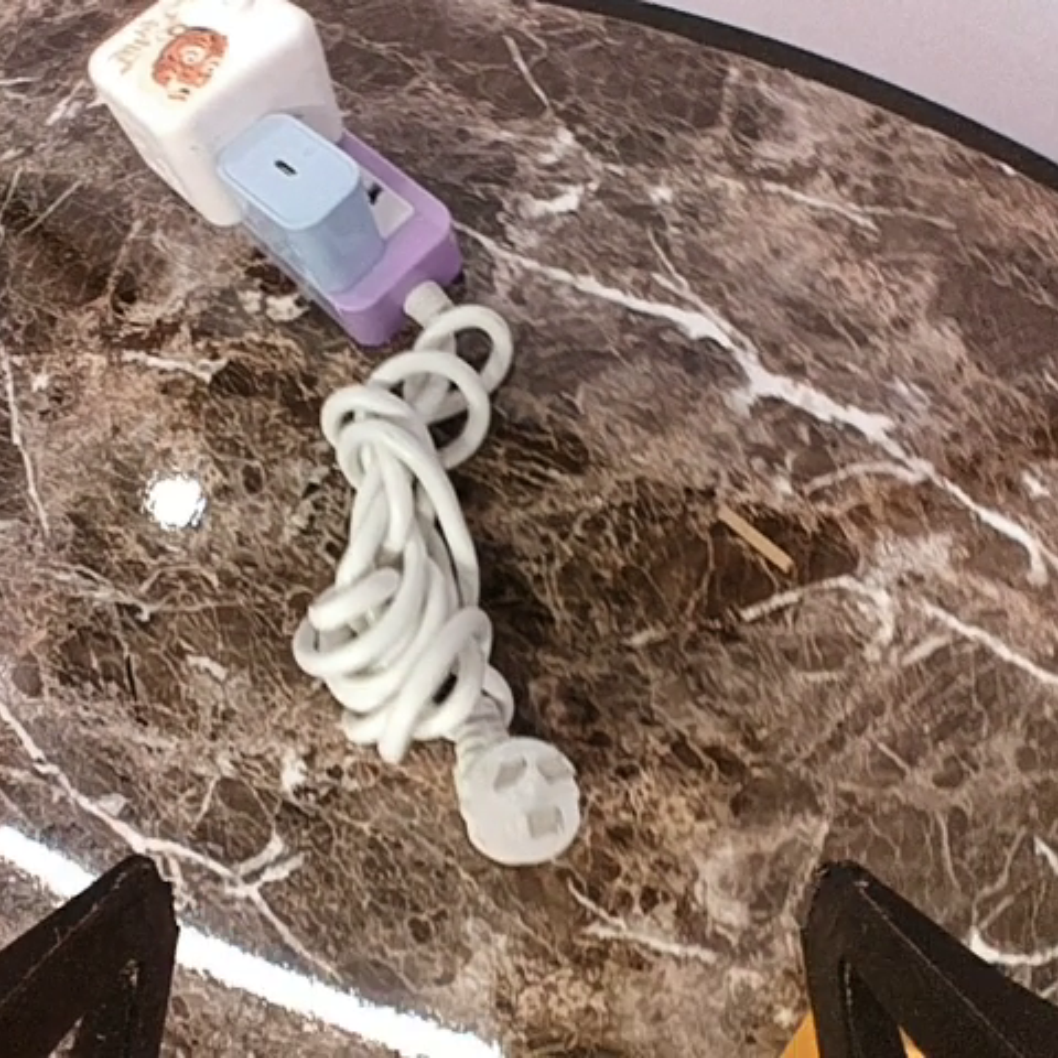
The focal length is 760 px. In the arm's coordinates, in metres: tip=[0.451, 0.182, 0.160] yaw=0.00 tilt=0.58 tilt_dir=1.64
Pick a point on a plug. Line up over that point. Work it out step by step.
Plug: pixel (186, 76)
Where the gripper would land: (513, 776)
Gap right in the picture ≈ -0.088 m
Gap up in the picture ≈ 0.190 m
Picture right, in the arm's axes = (cos(yaw), sin(yaw)) = (cos(0.00), sin(0.00)) = (1.000, 0.000)
Picture up, in the arm's axes = (-sin(yaw), cos(yaw)) = (0.000, 1.000)
Move = gap right · picture right + gap up · picture up = -0.088 · (1.000, 0.000) + 0.190 · (0.000, 1.000) = (-0.088, 0.190) m
Goal = tip + move = (0.451, 0.182) + (-0.088, 0.190) = (0.363, 0.372) m
Length of the move = √((-0.088)² + 0.190²) = 0.209 m
Already lined up (within 0.02 m)? 0.209 ≥ 0.02, so no
